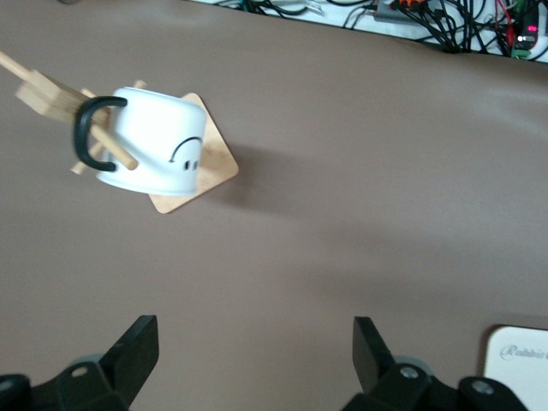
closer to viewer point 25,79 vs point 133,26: point 25,79
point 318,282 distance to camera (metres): 0.59
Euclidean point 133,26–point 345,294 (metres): 0.60
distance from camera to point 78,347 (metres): 0.60
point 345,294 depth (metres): 0.58
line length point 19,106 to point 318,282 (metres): 0.62
